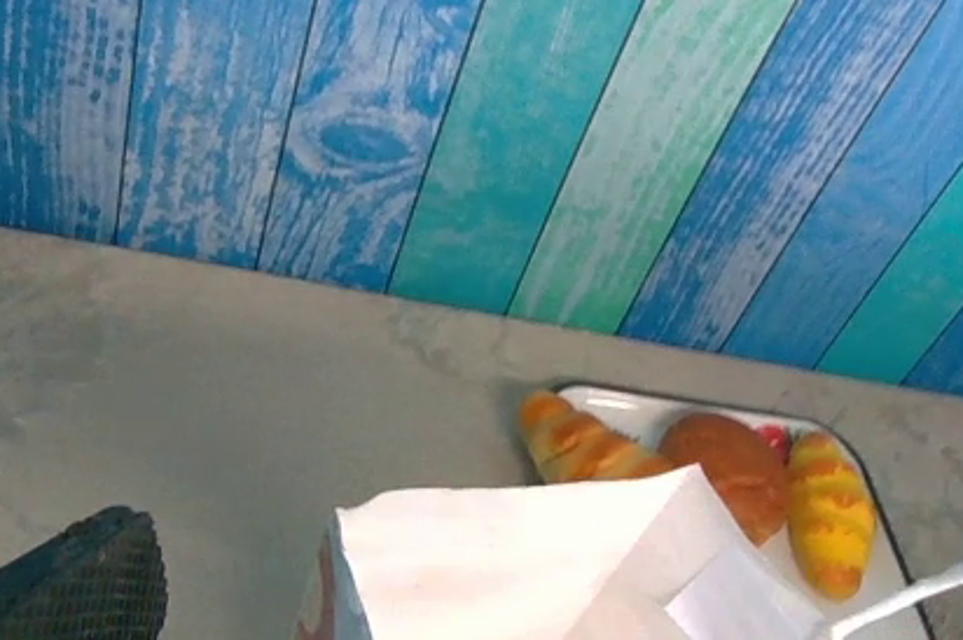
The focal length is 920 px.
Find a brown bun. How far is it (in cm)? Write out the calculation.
Location: (746, 477)
Endpoints: (683, 418), (785, 517)
Span in the image = √((785 - 683)² + (517 - 418)²) = 142 px
Physical span ≈ 9.1 cm
Distance = focal length · physical span / span in the image = 920 · 9.1 / 142 = 59.0 cm
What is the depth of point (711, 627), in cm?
28.3
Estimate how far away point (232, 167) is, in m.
0.602
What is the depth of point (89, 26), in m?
0.529
